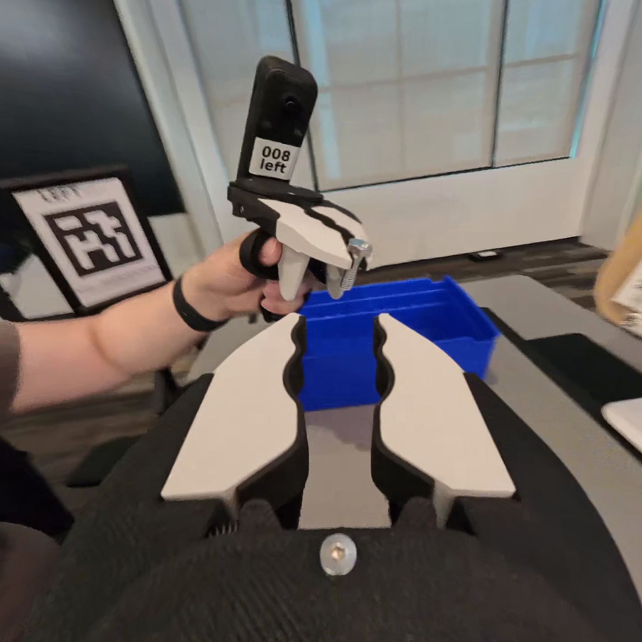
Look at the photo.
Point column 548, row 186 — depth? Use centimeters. 272.9 cm
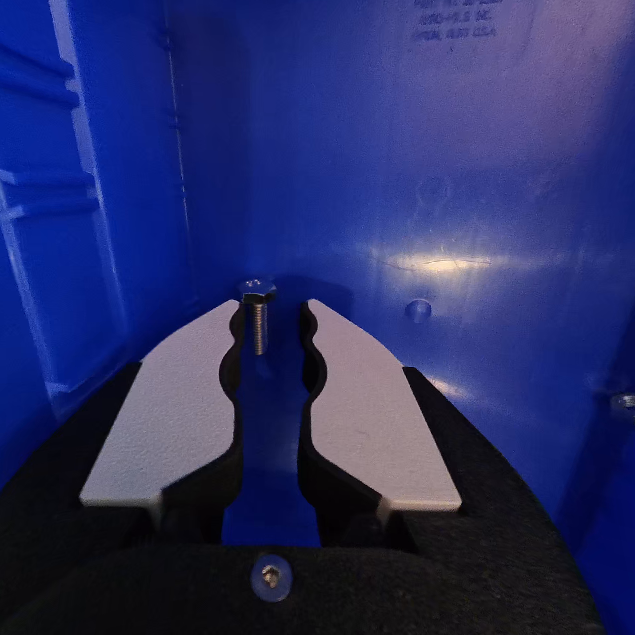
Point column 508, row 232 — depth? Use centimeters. 13.9 cm
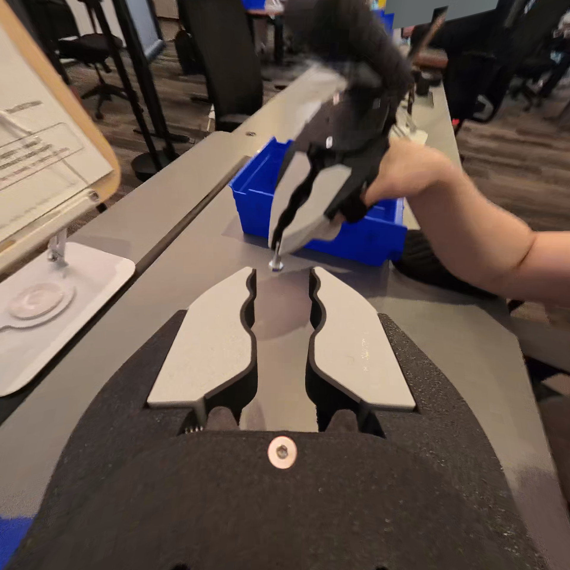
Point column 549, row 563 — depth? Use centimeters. 21.2 cm
